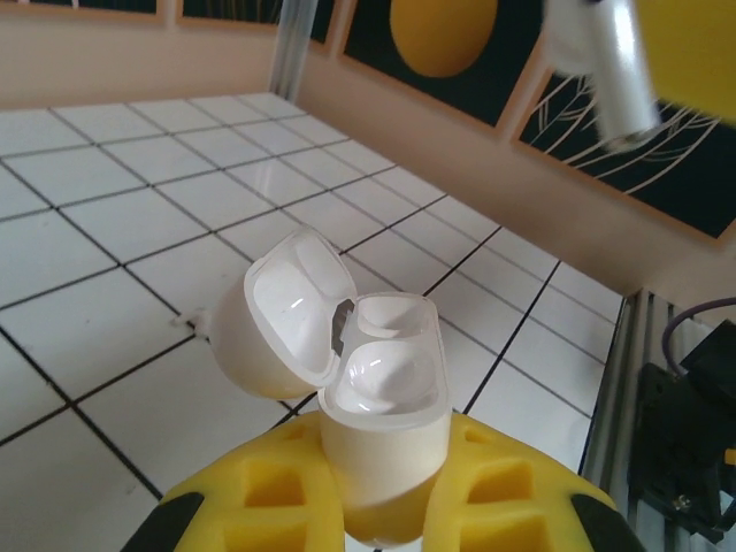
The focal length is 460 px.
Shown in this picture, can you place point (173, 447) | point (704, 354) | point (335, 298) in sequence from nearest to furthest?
point (335, 298) → point (173, 447) → point (704, 354)

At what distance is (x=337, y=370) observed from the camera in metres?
0.07

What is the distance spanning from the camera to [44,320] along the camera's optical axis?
323mm

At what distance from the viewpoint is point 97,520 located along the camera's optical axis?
23.9cm

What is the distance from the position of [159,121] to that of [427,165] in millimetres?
430

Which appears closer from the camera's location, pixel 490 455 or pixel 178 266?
pixel 490 455

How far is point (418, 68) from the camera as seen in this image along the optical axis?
2.460 ft

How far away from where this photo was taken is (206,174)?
1.802ft

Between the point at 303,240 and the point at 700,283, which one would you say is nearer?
the point at 303,240

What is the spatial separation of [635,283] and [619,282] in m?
0.02

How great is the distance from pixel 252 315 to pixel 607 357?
1.781 ft

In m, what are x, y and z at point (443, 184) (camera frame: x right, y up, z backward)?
(0.136, 0.164, -0.796)

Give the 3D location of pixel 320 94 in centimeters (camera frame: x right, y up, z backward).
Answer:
(-8.7, 34.9, -86.2)

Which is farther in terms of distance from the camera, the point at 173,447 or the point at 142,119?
the point at 142,119

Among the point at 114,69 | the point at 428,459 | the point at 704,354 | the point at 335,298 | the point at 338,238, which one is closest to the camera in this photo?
the point at 428,459

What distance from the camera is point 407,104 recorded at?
78.0cm

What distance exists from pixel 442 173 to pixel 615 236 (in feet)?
0.96

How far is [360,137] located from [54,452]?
71.3 centimetres

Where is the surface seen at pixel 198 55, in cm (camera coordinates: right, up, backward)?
(-26.2, 34.8, -70.5)

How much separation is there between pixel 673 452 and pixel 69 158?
0.66 m

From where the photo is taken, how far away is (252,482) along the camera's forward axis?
69 millimetres

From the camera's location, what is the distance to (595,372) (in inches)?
18.98

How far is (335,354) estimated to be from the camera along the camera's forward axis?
0.08 meters
